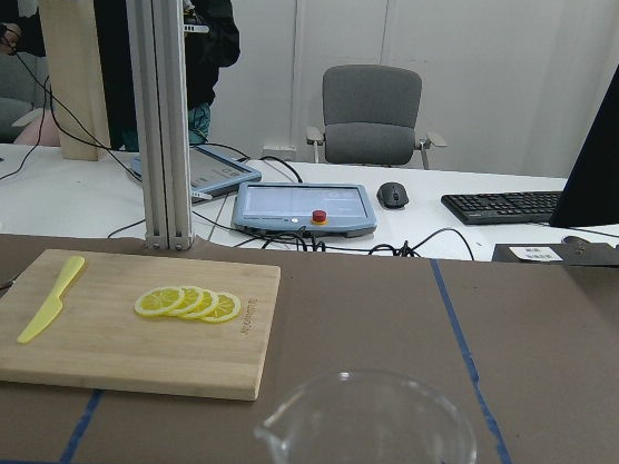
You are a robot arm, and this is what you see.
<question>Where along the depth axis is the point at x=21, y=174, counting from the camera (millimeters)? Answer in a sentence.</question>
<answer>The z-distance from the camera to the point at x=21, y=174 is 1268mm.</answer>
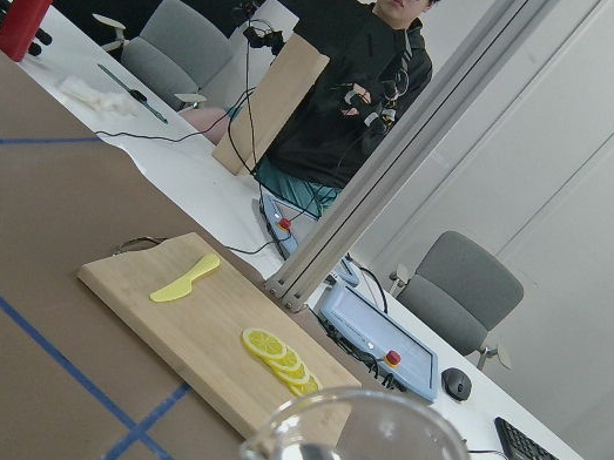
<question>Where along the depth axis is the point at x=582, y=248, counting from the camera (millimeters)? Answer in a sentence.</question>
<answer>The z-distance from the camera to the point at x=582, y=248 is 2493mm.</answer>
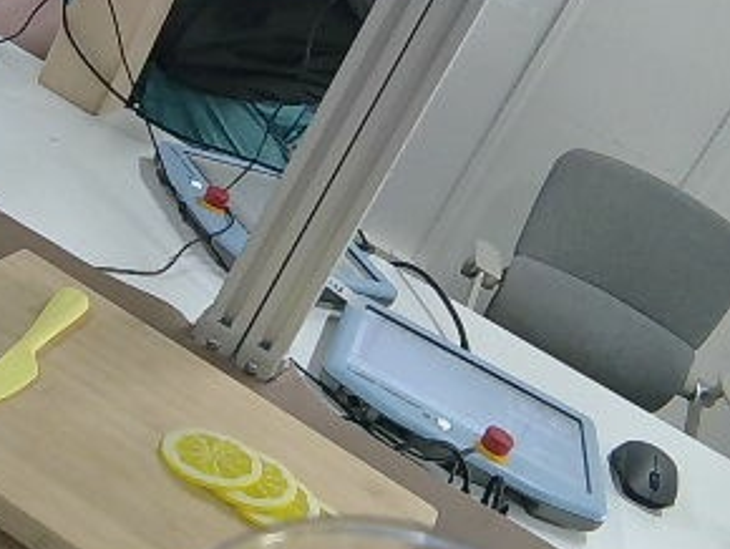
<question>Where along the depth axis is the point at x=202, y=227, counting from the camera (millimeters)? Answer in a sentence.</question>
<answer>The z-distance from the camera to the point at x=202, y=227 is 1245mm.</answer>
